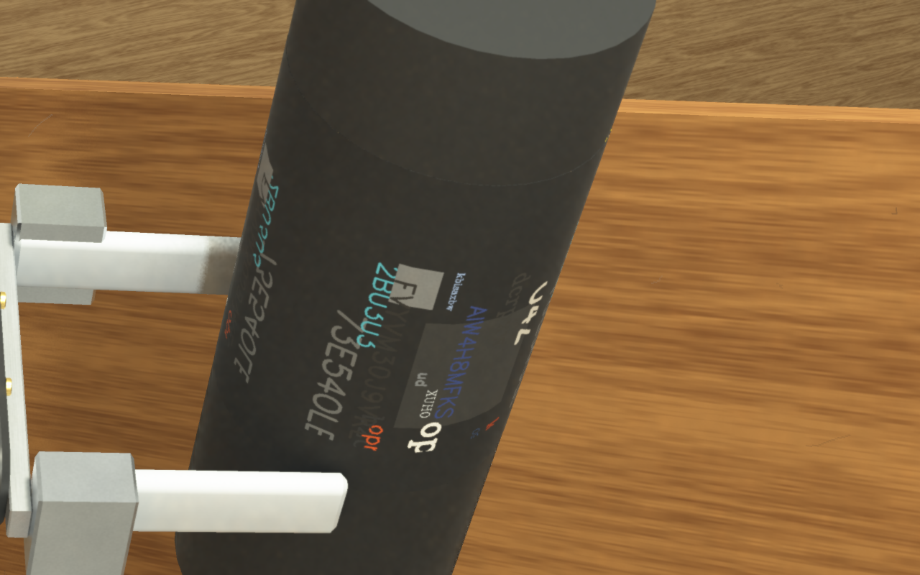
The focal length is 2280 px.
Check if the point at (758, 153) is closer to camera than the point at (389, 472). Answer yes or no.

No.

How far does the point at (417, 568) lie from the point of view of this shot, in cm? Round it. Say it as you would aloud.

Sixty-seven centimetres.

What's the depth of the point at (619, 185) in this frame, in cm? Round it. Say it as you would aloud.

Eighty-nine centimetres.

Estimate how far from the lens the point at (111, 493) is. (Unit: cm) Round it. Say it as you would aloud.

Sixty centimetres.

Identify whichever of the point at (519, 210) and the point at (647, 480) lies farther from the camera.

The point at (647, 480).

